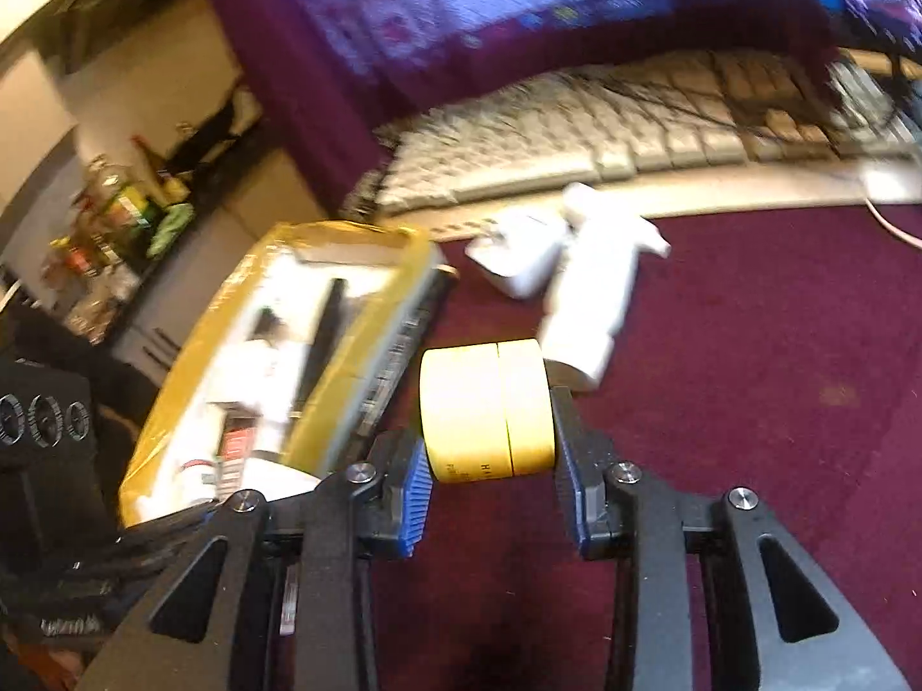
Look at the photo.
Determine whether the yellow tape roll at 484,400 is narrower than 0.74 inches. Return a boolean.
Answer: False
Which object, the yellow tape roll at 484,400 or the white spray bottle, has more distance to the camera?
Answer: The white spray bottle.
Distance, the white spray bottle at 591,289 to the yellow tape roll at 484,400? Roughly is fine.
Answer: 4 inches.
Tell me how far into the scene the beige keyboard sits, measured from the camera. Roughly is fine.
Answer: 8 inches.
